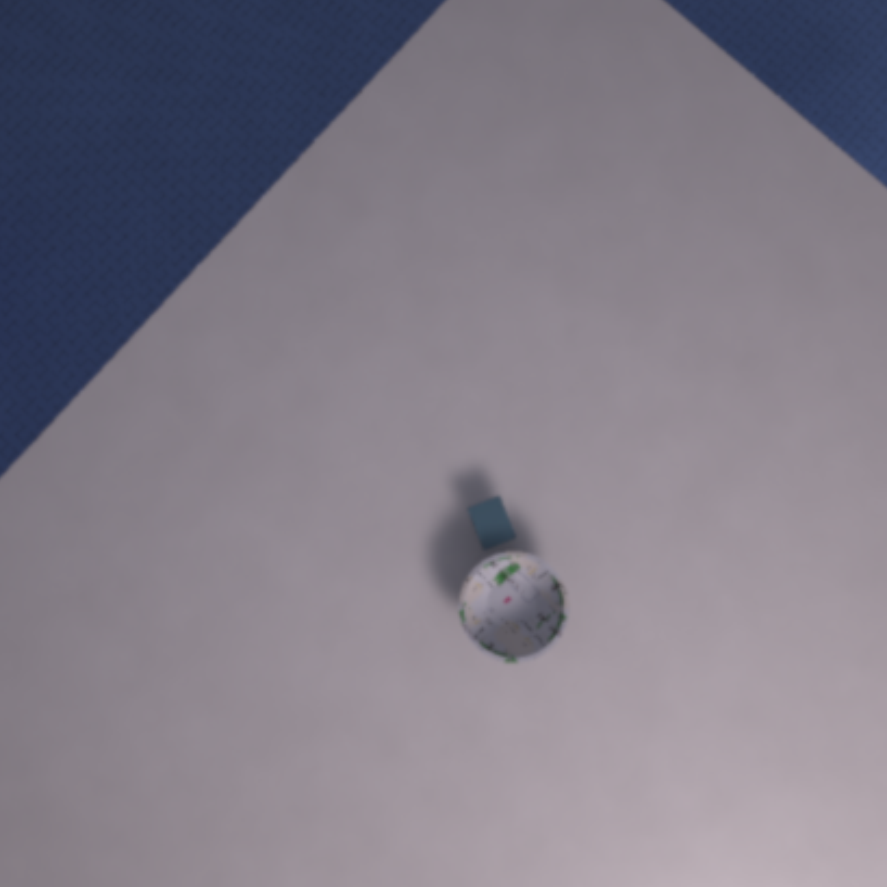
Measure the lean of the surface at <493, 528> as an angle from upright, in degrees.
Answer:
90°
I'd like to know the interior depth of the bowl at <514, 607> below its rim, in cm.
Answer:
3.3 centimeters
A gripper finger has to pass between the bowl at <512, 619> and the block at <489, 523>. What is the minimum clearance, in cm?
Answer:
1.3 centimeters
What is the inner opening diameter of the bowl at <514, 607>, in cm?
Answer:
10.4 centimeters
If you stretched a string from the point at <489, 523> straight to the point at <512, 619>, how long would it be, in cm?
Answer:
10.7 centimeters
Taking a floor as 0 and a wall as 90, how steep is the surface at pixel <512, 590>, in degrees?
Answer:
2°
